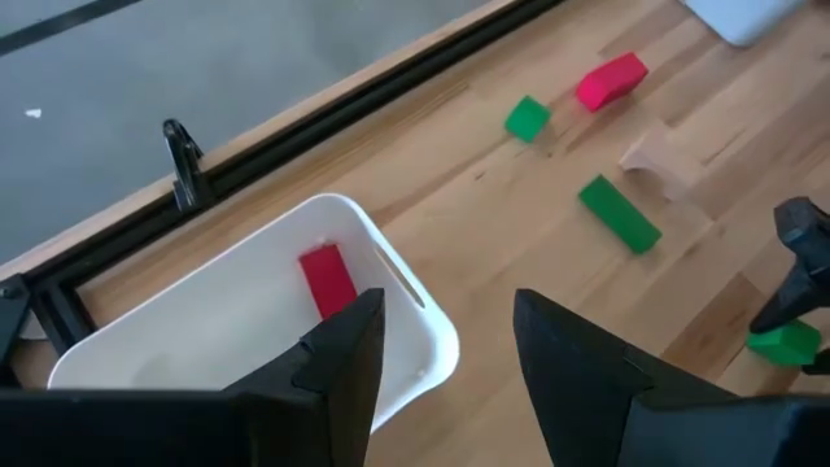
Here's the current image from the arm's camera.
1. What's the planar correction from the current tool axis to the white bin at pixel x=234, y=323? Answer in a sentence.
The gripper should go 14.8 cm to the left and 11.2 cm down.
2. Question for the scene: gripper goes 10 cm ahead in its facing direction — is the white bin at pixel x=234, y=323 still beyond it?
yes
